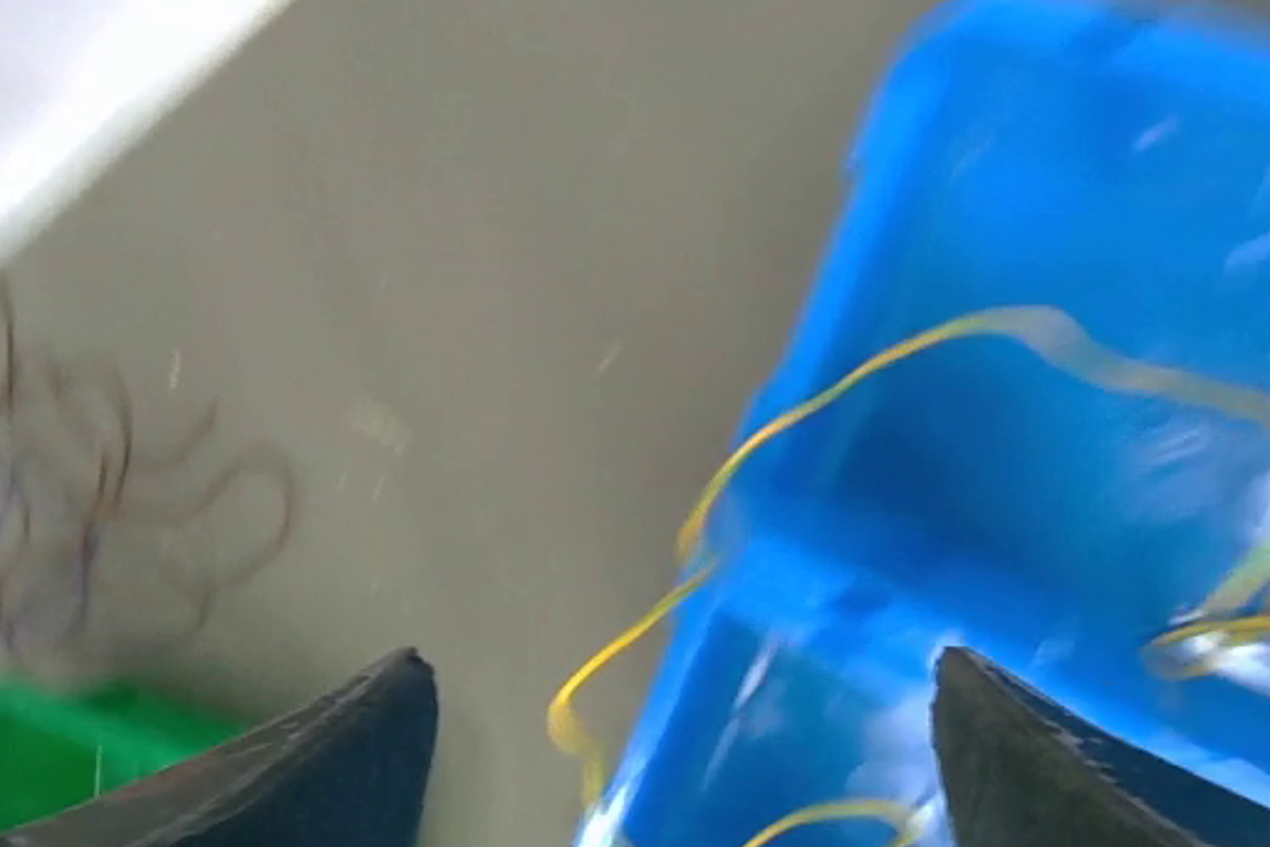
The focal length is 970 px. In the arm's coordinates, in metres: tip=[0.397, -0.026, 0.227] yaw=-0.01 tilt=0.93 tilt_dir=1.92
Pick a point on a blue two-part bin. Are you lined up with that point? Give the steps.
Blue two-part bin: at (1256, 206)
Where the gripper would land if it went straight down: (857, 609)
Error right in the image ≈ 0.093 m
Error up in the image ≈ 0.110 m
Image right, in the arm's axes = (cos(yaw), sin(yaw)) = (cos(-0.01), sin(-0.01)) = (1.000, -0.010)
Image up, in the arm's axes = (-sin(yaw), cos(yaw)) = (0.010, 1.000)
Move = error right · image right + error up · image up = 0.093 · (1.000, -0.010) + 0.110 · (0.010, 1.000) = (0.094, 0.109) m
New position = tip + move = (0.397, -0.026) + (0.094, 0.109) = (0.491, 0.083) m
Length of the move = √(0.094² + 0.109²) = 0.144 m
Lined up (within 0.02 m)? 0.144 ≥ 0.02, so no
